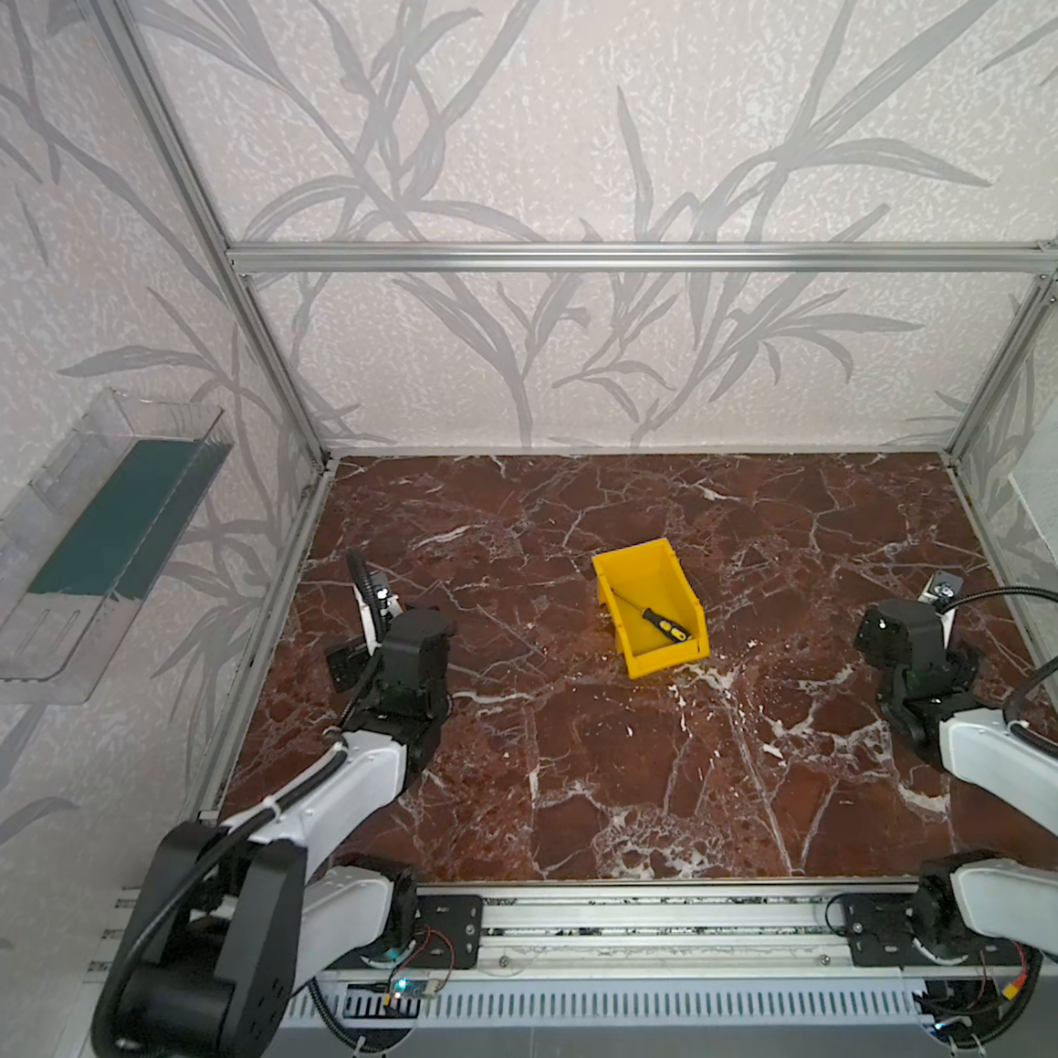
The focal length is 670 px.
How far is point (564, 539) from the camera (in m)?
1.115
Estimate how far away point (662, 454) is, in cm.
122.7
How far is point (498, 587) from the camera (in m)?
1.055
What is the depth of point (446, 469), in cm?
122.0
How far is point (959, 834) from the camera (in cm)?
82.5
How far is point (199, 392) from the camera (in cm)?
93.9
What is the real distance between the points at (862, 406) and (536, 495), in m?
0.611
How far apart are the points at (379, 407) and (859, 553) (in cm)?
86.4
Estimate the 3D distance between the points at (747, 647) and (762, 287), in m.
0.548
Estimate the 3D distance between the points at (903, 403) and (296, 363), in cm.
105.6
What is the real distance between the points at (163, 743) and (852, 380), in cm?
116.8
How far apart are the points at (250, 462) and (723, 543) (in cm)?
77.3
